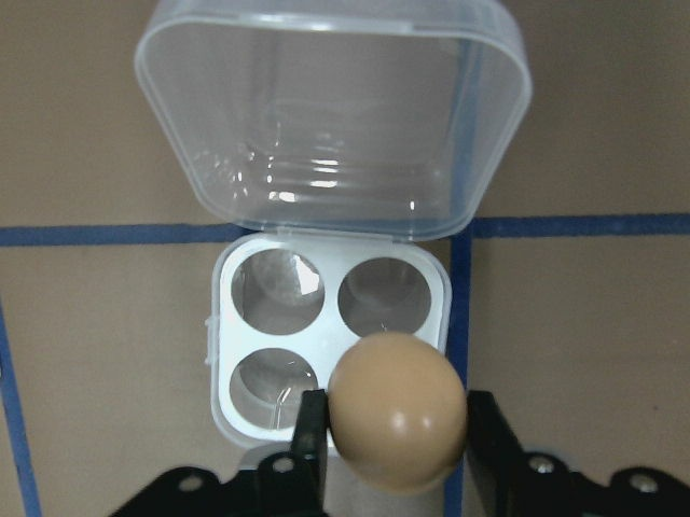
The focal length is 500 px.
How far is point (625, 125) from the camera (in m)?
0.22
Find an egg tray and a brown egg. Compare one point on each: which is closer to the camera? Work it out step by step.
Egg tray: at (298, 295), depth ≈ 22.7 cm
Brown egg: at (396, 393), depth ≈ 14.1 cm
Comparison: 14.1 < 22.7
Answer: brown egg
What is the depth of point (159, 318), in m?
0.25
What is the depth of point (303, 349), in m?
0.22
